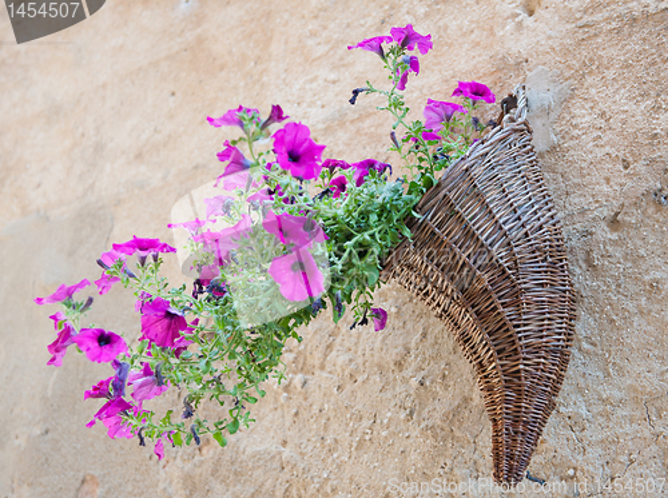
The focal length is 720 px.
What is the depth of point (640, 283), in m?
0.879
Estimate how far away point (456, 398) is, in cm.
97.3
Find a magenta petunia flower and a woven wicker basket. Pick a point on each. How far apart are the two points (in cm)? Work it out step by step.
Magenta petunia flower: at (293, 228), depth ≈ 68.7 cm
Woven wicker basket: at (497, 282), depth ≈ 76.8 cm
Difference across the image ≈ 21.9 cm
Depth difference = 76.8 − 68.7 = 8.1 cm
Total distance = √(difference across the image² + depth difference²) = √(21.9² + 8.1²) = 23.3 cm
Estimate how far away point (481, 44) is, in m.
1.058
